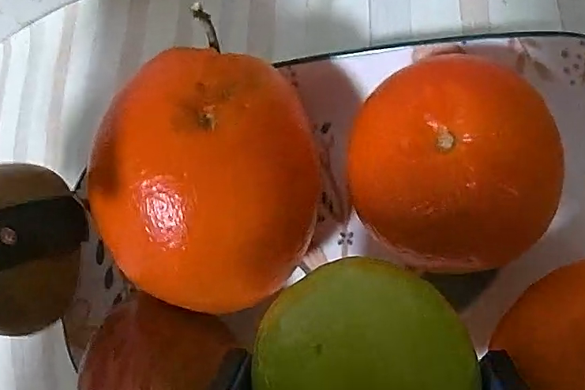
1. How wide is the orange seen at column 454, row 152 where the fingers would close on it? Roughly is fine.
6 cm
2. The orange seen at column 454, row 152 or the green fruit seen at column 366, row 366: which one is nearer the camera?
the green fruit
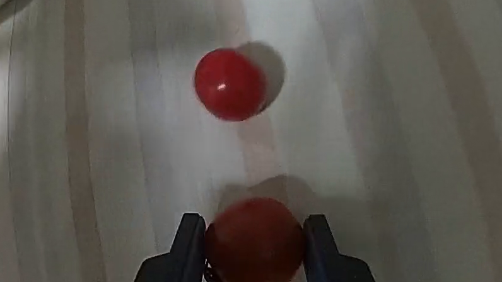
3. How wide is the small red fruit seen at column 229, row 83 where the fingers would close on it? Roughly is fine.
3 cm
